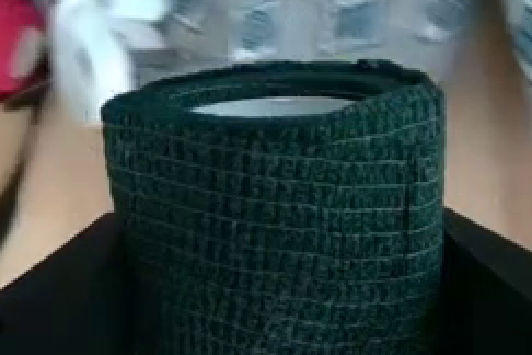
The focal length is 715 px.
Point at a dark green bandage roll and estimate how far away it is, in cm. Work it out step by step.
Pixel: (274, 277)
Opposite edges: (135, 293), (439, 285)
Apparent size = √((439 - 135)² + (293 - 285)²) = 304 px
Actual size ≈ 4.0 cm
Distance = focal length · actual size / apparent size = 715 · 4.0 / 304 = 9.4 cm
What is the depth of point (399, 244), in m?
0.088
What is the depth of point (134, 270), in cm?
9.7
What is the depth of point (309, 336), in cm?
8.9
